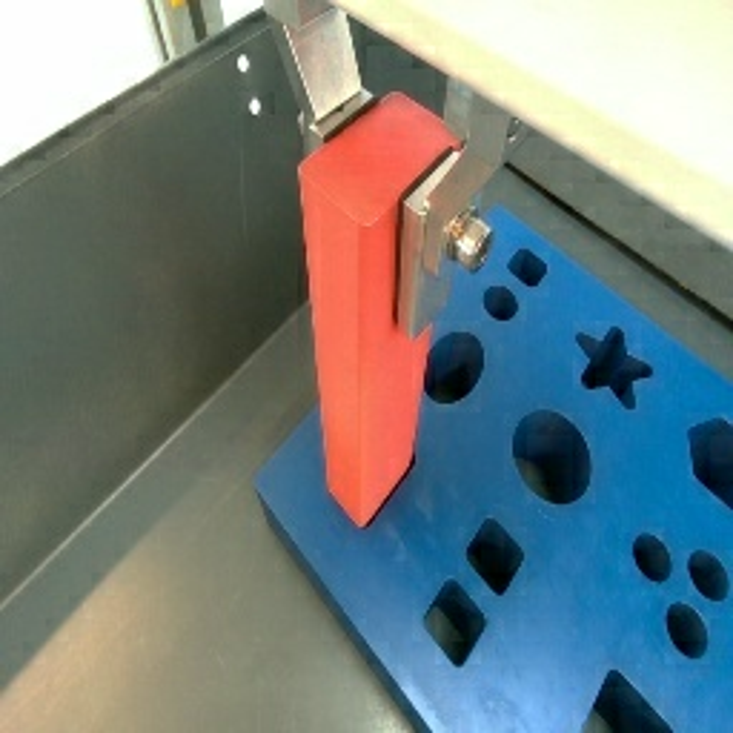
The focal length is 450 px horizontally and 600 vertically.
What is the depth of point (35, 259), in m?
0.218
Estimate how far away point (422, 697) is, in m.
0.197
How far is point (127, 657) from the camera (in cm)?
24.7
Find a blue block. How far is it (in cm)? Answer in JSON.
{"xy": [556, 545], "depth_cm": 22.4}
